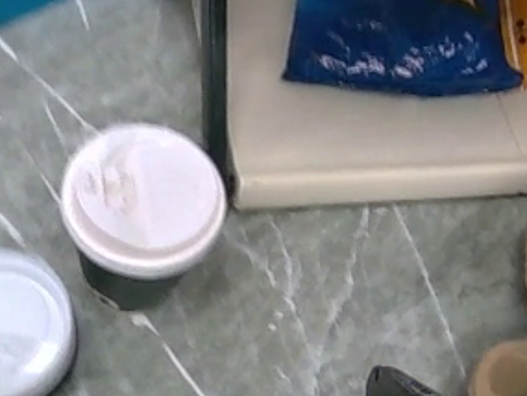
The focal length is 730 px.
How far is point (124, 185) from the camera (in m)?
0.391
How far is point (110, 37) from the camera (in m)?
0.575
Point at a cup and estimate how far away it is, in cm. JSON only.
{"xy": [143, 200], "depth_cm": 39.0}
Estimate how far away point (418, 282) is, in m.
0.527
